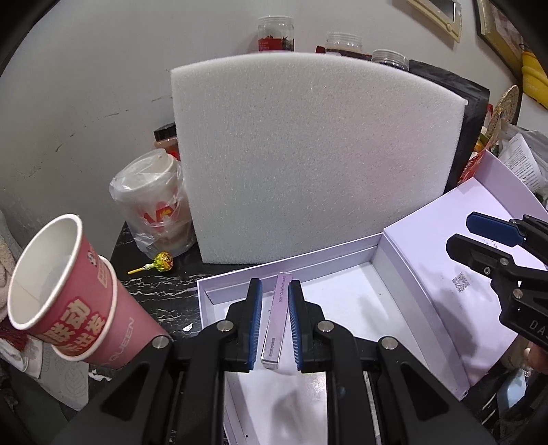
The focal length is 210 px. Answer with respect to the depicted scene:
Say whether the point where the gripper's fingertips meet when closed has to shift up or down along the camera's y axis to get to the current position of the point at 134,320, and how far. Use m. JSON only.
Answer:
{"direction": "down", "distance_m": 0.029}

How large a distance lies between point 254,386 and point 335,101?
282 mm

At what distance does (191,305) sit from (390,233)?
0.255m

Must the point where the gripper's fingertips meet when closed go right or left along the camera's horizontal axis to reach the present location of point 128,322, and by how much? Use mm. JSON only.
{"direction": "left", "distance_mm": 99}

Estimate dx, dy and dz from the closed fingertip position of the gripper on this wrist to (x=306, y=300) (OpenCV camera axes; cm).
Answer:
(3.9, 4.4, 10.2)

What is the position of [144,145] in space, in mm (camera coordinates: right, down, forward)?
(-261, -175, 340)

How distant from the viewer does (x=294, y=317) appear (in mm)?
87

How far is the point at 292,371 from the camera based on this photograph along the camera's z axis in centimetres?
17.7

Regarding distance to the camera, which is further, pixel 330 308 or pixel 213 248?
pixel 213 248

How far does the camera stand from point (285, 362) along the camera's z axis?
0.184 meters

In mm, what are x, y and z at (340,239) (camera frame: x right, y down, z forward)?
(84, 9, 256)

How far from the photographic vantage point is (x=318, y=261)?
22.6 cm

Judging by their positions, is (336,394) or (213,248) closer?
(336,394)

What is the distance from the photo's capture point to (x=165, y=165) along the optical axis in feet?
0.702

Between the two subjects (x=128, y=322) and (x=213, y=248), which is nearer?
(x=128, y=322)

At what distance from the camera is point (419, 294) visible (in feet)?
0.582

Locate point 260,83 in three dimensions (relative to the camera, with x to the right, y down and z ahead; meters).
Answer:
(-0.012, -0.131, 0.151)

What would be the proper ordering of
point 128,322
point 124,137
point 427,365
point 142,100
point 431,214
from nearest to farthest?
point 128,322 → point 427,365 → point 431,214 → point 142,100 → point 124,137

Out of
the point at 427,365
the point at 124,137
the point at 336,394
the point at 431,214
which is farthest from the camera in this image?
the point at 124,137

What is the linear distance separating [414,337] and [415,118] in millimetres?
246

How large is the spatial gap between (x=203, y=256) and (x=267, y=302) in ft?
0.342

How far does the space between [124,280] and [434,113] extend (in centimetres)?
46.3

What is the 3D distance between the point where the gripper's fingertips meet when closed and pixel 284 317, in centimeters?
5.7

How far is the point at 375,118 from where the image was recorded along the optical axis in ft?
0.543

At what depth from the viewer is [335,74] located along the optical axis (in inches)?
5.59

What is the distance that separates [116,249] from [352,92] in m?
0.408

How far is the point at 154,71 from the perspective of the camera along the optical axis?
9.65 inches
